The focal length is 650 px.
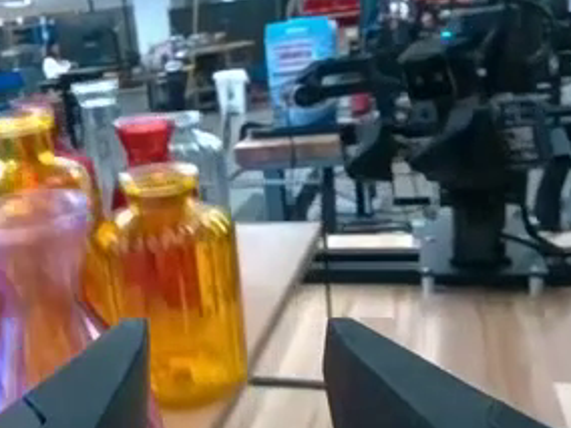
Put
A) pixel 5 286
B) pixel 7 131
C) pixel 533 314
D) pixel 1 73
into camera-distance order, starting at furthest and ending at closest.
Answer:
pixel 1 73
pixel 533 314
pixel 7 131
pixel 5 286

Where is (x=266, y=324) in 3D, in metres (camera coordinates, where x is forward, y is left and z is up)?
(0.353, 0.011, -0.060)

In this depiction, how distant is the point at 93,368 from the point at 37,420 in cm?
1.6

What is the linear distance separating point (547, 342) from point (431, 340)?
9.9 centimetres

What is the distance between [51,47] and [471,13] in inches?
205.55

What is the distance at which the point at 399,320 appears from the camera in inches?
26.98

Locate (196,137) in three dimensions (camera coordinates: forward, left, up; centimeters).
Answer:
(46.8, 6.5, 5.5)

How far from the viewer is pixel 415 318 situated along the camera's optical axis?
688mm

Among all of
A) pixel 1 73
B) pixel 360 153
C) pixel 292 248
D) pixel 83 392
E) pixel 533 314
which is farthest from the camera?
pixel 1 73

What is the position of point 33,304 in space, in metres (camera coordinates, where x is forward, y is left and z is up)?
(0.163, 0.066, -0.024)

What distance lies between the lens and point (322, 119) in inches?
78.31

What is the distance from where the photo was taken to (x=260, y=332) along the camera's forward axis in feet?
1.123

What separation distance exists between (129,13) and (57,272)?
548.6 cm

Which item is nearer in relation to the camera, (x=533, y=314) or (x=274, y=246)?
(x=274, y=246)

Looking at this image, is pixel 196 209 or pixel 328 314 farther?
pixel 328 314

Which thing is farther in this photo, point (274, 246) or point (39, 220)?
point (274, 246)

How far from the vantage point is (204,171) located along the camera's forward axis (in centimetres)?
46.5

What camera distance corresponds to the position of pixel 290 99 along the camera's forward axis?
192.0 cm

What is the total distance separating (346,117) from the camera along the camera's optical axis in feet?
6.357

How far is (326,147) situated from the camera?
5.996 feet

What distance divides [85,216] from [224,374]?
0.128 metres

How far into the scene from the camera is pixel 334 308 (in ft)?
2.374

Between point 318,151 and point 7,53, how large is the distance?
4185mm
